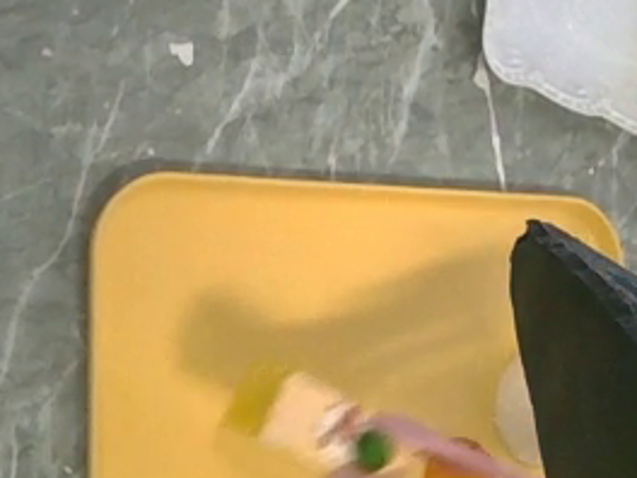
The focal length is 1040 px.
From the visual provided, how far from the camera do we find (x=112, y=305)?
0.427 meters

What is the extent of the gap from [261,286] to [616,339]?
0.362 m

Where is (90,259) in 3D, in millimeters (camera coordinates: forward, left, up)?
(423, 93, -8)

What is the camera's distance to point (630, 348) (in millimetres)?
105

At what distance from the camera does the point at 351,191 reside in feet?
1.618

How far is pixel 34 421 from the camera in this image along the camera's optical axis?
16.06 inches

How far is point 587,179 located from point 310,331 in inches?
8.19

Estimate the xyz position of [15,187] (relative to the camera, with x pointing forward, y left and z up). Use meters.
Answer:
(0.410, 0.121, 0.021)

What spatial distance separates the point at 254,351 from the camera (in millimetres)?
462

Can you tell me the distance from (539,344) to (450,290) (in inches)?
15.36

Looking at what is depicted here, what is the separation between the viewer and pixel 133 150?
44.1 centimetres

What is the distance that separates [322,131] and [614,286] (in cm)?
38.6

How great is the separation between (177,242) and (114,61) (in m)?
0.082

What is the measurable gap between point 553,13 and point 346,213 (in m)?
0.186

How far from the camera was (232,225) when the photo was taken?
46.1 centimetres

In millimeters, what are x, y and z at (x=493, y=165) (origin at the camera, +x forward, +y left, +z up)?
(557, -92, 40)

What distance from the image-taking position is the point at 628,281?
12.0 cm

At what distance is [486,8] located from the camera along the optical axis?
0.541 m
